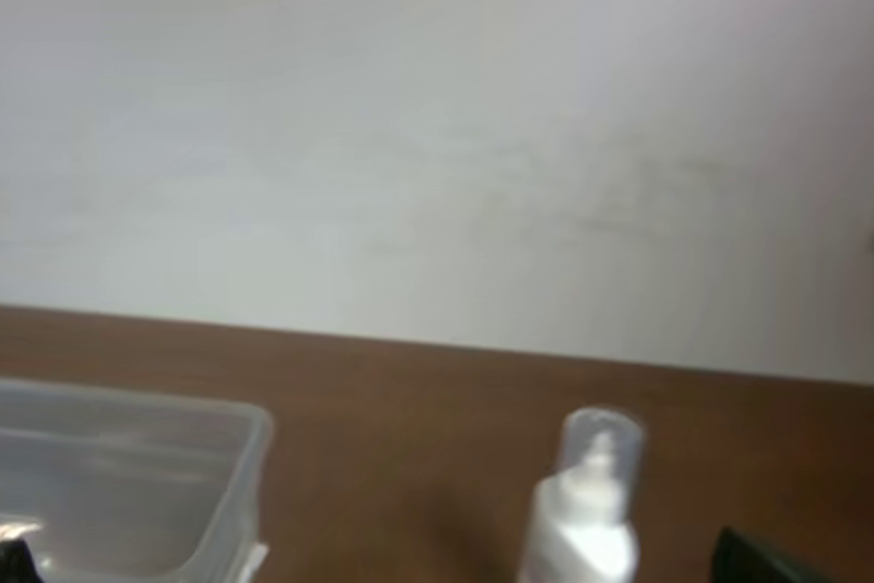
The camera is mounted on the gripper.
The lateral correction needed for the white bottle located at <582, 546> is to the right.
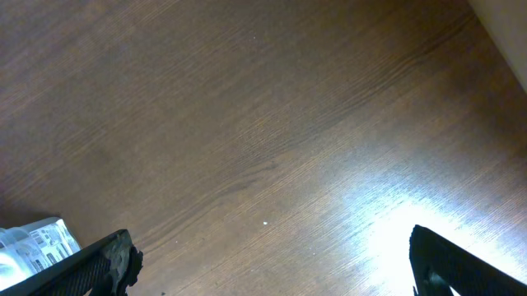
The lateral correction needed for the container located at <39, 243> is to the left.
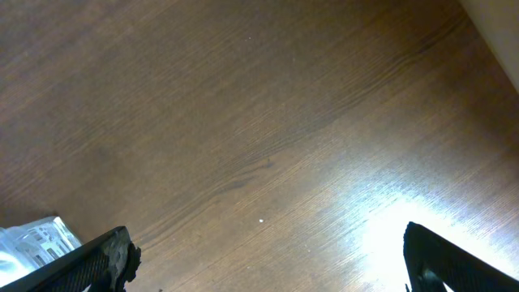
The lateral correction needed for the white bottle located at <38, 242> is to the left.
